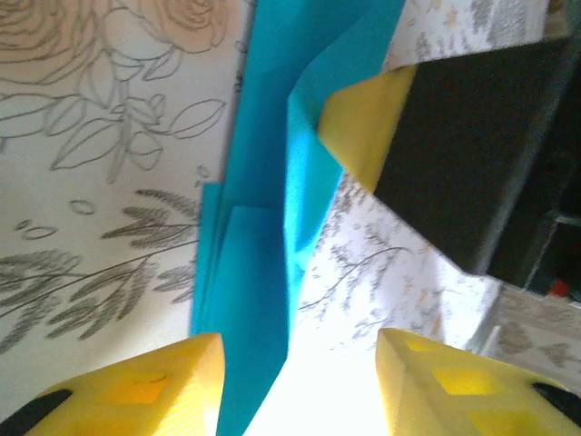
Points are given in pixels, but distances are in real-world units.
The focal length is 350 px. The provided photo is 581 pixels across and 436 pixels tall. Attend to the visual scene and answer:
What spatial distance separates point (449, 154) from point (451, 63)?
2.2 cm

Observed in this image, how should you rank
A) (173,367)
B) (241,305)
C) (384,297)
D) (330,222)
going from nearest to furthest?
(173,367) → (241,305) → (330,222) → (384,297)

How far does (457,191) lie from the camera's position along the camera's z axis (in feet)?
0.29

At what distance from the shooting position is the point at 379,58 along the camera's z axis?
151mm

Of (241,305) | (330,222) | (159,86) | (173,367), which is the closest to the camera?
(173,367)

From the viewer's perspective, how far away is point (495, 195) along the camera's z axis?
0.08 meters

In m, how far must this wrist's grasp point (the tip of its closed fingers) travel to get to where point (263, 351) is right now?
0.03

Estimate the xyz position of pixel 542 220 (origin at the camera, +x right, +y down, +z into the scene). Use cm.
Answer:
(6.1, 0.0, 8.6)

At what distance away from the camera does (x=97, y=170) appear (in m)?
0.08

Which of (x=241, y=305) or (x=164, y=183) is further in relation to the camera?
(x=241, y=305)

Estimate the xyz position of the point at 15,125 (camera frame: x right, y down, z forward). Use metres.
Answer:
(-0.056, -0.019, 0.071)

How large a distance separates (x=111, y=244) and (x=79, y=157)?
0.02m

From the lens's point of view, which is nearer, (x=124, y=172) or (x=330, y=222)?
(x=124, y=172)

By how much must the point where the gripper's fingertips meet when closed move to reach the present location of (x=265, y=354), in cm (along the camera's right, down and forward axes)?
(-1.1, 1.2, 2.6)

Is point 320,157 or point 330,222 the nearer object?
point 320,157

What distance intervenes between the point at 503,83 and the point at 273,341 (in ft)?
0.33

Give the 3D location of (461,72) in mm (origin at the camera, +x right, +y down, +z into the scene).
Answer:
(40, -35, 84)

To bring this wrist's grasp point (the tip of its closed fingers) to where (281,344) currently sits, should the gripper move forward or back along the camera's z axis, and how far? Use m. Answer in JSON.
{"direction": "forward", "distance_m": 0.026}

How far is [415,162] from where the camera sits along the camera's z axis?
0.09 meters

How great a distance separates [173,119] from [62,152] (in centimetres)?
2.9

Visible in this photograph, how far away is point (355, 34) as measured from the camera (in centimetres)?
13.8

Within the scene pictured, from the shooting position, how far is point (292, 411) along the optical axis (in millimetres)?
169

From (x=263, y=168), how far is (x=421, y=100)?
0.180ft

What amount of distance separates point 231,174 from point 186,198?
17 millimetres

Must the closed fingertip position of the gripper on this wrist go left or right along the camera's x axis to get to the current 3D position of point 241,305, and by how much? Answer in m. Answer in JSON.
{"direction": "left", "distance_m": 0.020}

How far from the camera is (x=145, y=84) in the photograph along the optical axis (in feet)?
0.29

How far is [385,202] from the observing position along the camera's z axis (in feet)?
0.32
